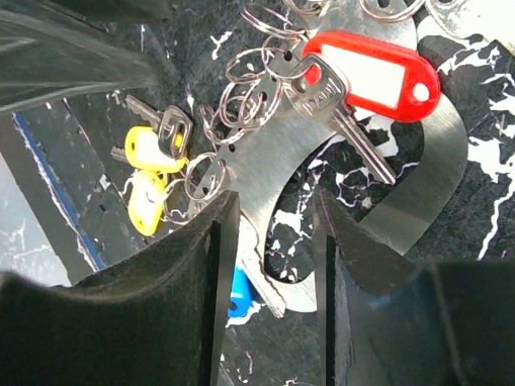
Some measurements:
Would you say the yellow tag at x=145, y=156 or the red tag at x=392, y=77 is closer to the gripper's fingertips?
A. the red tag
B. the yellow tag
Answer:
A
Horizontally, relative to the silver key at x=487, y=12, is the red tag at x=392, y=77 left or right in the picture?
A. right
B. left
Answer:
B
vertically in the picture, does the silver key go down or up to reach the yellow tag at x=145, y=156?
A. down
B. up
Answer:
A
The yellow tag at x=145, y=156 is the goal; which way does the silver key move relative to the camera: farther or closer?
A. farther
B. closer
Answer:
A
